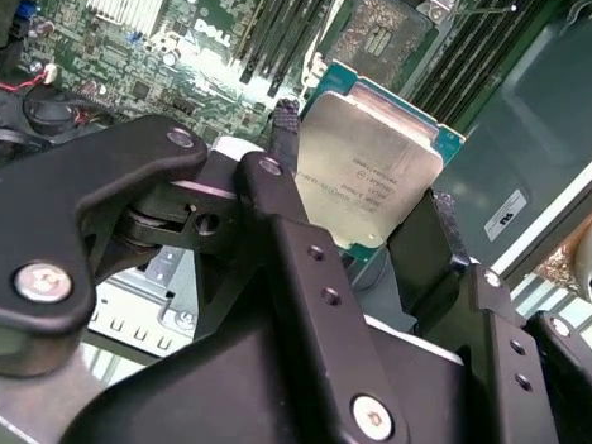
From this vantage point, how far off is the spot at pixel 431,283?

Its depth is about 13.1 centimeters.

What distance separates the socket @ 383,30 from the cpu @ 368,170?

Close to 21.8 centimeters.

The socket @ 383,30 closer than the cpu @ 368,170? (Y/N)

N

